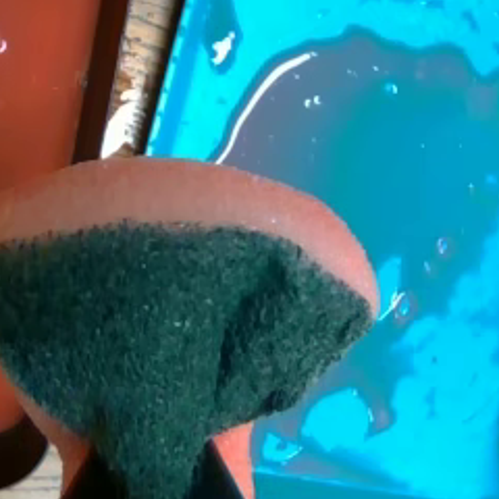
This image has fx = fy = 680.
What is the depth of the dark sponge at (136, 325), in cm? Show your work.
Physical size ≈ 3.1 cm
Edge pixels: (48, 411), (236, 229)
Apparent size = √((236 − 48)² + (411 − 229)²) = 262 px
Distance from the camera = focal length × physical size / apparent size = 680 × 3.1 / 262 = 8.0 cm
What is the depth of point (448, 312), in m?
0.344
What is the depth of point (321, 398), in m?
0.339
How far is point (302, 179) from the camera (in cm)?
31.9
